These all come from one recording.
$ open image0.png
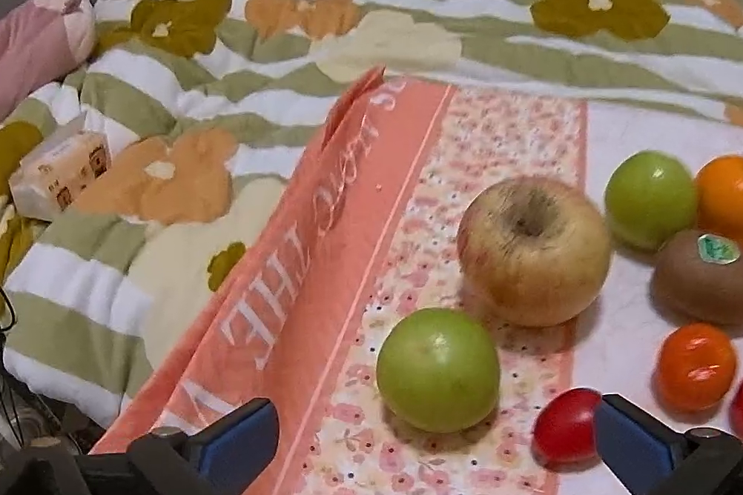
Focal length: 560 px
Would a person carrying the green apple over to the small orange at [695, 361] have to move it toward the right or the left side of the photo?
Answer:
Right.
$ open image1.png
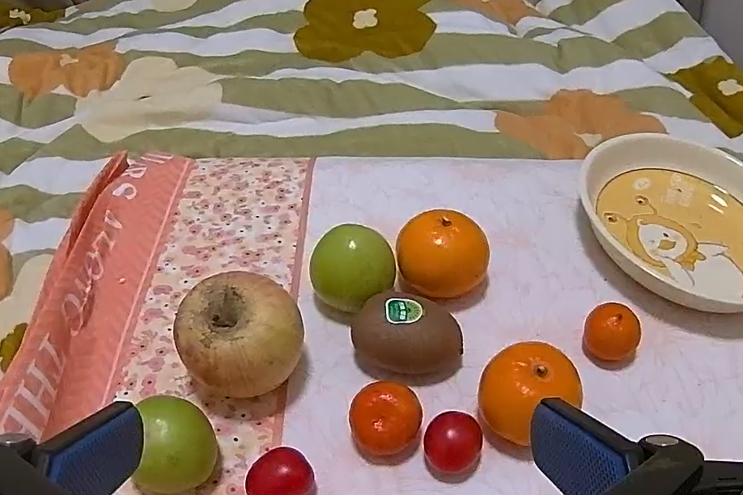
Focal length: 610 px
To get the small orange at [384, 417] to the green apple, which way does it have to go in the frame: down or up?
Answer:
Up.
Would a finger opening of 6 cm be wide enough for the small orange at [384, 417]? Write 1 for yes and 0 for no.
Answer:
1
